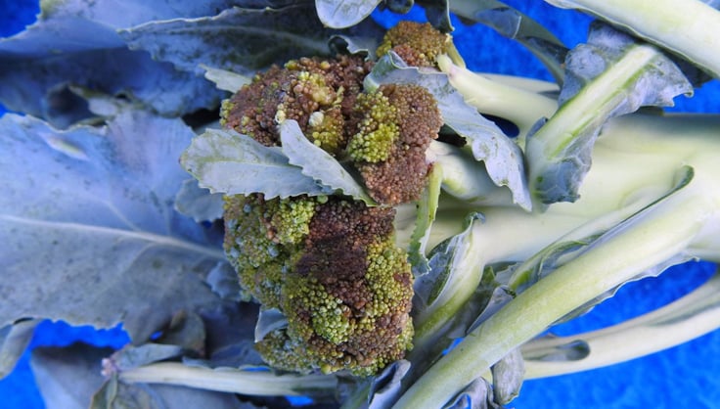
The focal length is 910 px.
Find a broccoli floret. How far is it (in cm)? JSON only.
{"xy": [323, 281], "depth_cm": 30.5}
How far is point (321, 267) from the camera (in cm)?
30.8
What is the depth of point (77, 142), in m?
0.366
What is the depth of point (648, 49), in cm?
31.0
